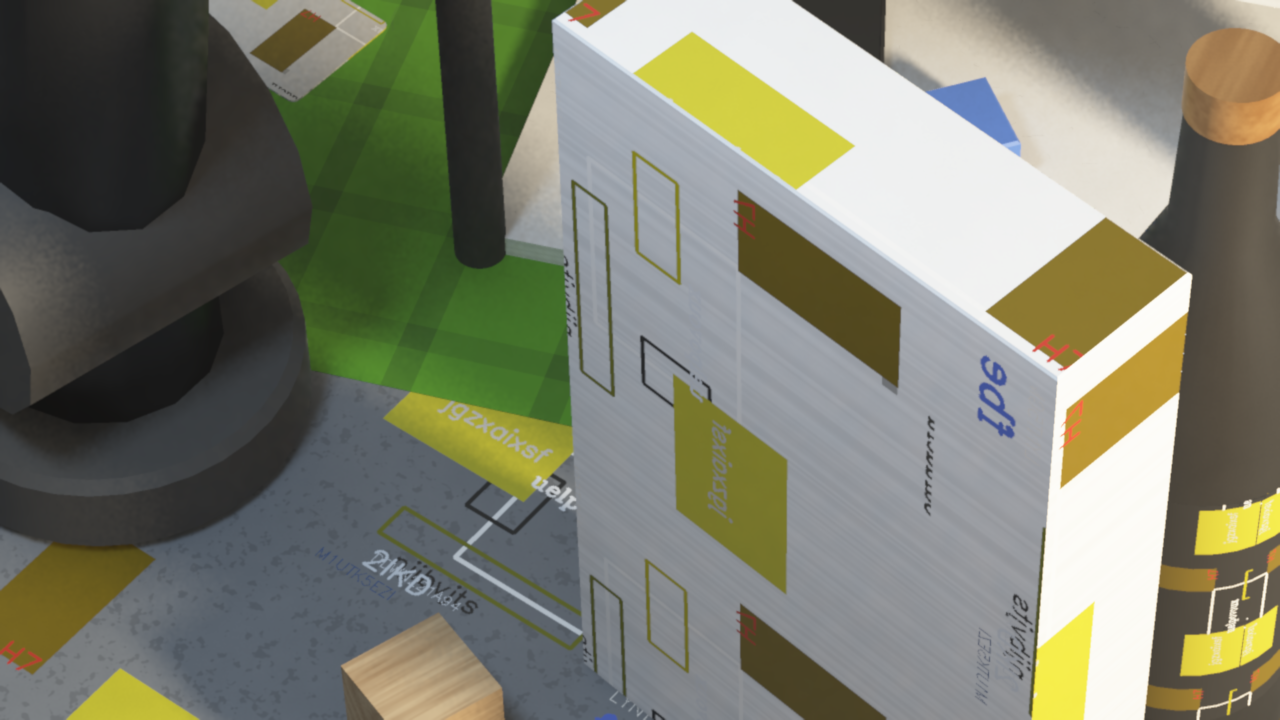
> If I'm looking through this camera, how far away is pixel (1256, 194) (meters)? Leave out the unit.
1.28
> If you measured straight from pixel (246, 308) to pixel (509, 220) with a ruler, what would you get (meters)? Leave out the unit.
0.11
> What's the as-the-crow-flies distance from pixel (1105, 99) to pixel (471, 10) (meters)? Leave out the unit.
0.27
> Tell me the distance from the camera to pixel (708, 651). Report lengths in meters. Leave out the unit.
1.43
> what is distance of pixel (509, 220) to the camera
Report lengths in meters. Leave out the unit.
1.63
> Now find how far pixel (1256, 194) is from pixel (884, 43). Report lengths in meters. Leave out the unit.
0.41
> Determine whether pixel (471, 10) is located at a distance greater than 1 m from the camera. (yes/no)
Yes.
